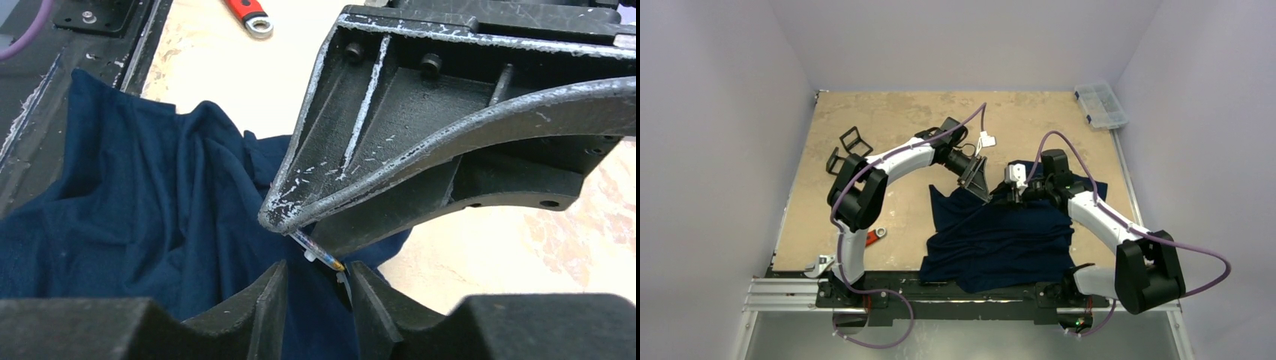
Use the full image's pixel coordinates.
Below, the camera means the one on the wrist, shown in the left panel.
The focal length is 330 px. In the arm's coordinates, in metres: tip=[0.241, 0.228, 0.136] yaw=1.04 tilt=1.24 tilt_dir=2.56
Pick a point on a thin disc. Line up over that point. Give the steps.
Thin disc: at (319, 254)
Spot straight below the gripper: (295, 305)
Gap right in the picture ≈ 0.001 m
Gap up in the picture ≈ 0.006 m
Picture right, in the arm's axes = (cos(yaw), sin(yaw)) = (cos(1.04), sin(1.04)) = (0.506, 0.862)
Picture up, in the arm's axes = (-sin(yaw), cos(yaw)) = (-0.862, 0.506)
Move = gap right × picture right + gap up × picture up = 0.001 × (0.506, 0.862) + 0.006 × (-0.862, 0.506) = (-0.005, 0.004) m
New position = tip + move = (0.241, 0.228) + (-0.005, 0.004) = (0.236, 0.232) m
Distance to move = √((-0.005)² + 0.004²) = 0.006 m
Already lined up (within 0.02 m)? 0.006 < 0.02, so yes
